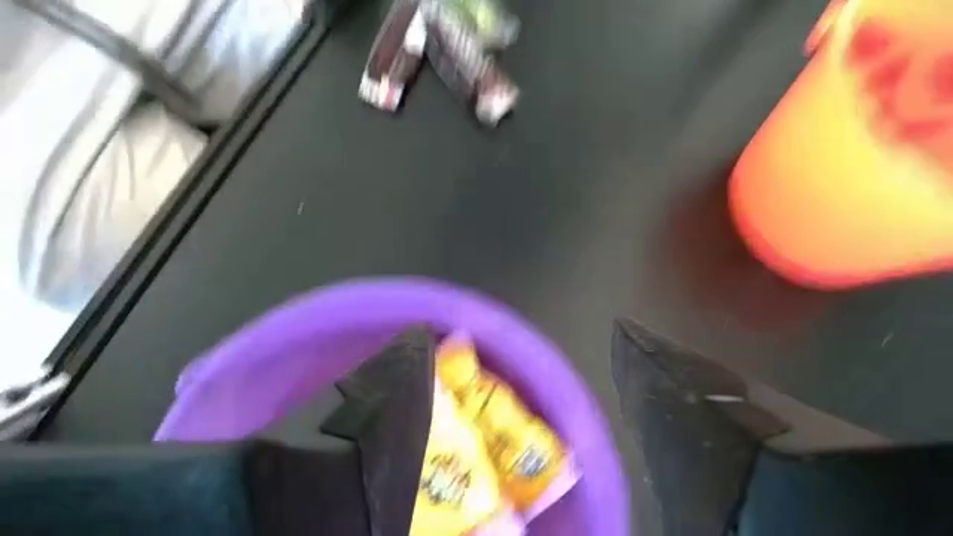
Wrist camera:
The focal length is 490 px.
need to line up on the candy located at (477,438), how much each way
In centimeters, please. A rough figure will do.

Translate 1 centimetre to the left and 6 centimetres down.

Tell me the along-axis distance from the gripper's tips to the candy located at (477,438). In centimeters, please. A rough figure will do.

About 4 centimetres.

